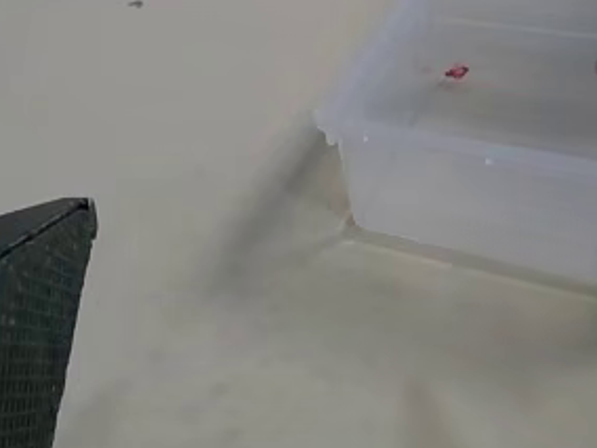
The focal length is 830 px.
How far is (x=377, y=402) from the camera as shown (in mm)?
207

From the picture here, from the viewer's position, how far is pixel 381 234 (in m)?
0.25

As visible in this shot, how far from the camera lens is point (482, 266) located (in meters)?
0.23

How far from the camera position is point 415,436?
199mm

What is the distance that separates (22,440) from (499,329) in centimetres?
16.0

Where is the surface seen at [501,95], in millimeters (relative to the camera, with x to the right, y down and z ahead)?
(70, -44, 282)

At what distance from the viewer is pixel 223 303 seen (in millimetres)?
239

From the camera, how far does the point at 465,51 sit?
0.999ft

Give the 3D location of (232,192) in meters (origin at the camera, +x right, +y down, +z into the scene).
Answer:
(-0.021, -0.010, 0.273)

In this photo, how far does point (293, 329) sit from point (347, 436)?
3.7 centimetres

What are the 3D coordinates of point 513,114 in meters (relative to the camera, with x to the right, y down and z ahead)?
(0.072, -0.037, 0.274)

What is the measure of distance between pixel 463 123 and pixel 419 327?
0.278 ft

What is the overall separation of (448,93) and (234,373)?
129 millimetres

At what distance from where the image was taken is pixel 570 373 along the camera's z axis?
0.20 meters

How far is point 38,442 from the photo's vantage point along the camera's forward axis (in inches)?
3.23

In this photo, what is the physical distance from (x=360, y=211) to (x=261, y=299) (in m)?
0.04

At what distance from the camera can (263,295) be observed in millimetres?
239
